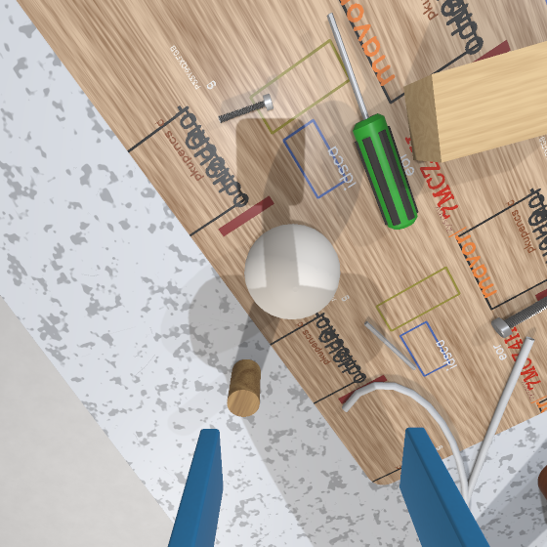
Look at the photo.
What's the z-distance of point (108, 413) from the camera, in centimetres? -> Approx. 31.7 centimetres
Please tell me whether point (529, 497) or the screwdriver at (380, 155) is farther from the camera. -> Point (529, 497)
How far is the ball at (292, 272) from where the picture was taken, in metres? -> Approx. 0.212 metres
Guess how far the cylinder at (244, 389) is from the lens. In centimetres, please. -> Approx. 26.4 centimetres
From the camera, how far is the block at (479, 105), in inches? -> Approx. 7.9 inches
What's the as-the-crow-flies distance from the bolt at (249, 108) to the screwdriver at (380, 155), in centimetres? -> Approx. 8.8 centimetres
